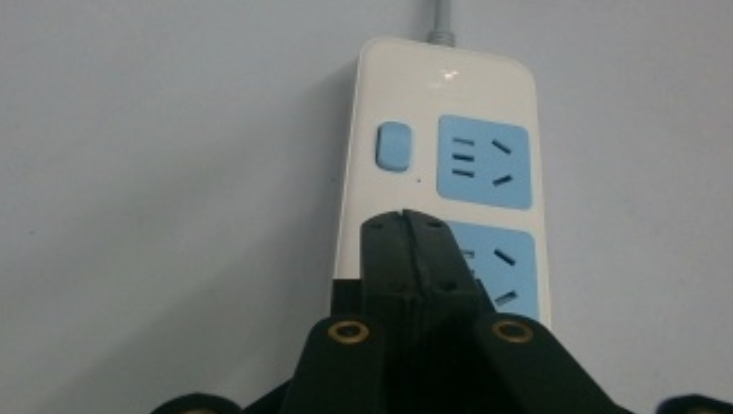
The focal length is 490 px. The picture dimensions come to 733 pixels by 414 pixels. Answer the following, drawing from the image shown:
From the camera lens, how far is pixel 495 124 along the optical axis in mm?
186

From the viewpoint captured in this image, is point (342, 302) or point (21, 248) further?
point (21, 248)

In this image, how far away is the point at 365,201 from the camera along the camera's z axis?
0.537 feet

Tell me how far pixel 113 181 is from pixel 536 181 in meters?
0.157

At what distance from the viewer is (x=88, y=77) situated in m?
0.198

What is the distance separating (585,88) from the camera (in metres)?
0.237

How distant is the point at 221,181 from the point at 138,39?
0.252 feet

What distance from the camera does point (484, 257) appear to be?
164mm

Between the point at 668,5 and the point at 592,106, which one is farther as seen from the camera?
the point at 668,5

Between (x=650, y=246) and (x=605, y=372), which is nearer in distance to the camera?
(x=605, y=372)

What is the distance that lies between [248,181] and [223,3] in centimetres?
9.0

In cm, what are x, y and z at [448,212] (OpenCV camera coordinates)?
(2.8, 0.2, 16.8)

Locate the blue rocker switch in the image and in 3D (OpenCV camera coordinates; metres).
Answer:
(392, 147), at (0.009, -0.021, 0.171)

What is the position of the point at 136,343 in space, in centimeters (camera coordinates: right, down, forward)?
(-7.8, 4.6, 16.2)

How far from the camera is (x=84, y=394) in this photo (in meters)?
0.154

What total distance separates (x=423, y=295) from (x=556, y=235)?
0.473 ft

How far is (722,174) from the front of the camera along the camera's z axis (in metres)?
0.229

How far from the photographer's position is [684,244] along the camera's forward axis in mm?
212
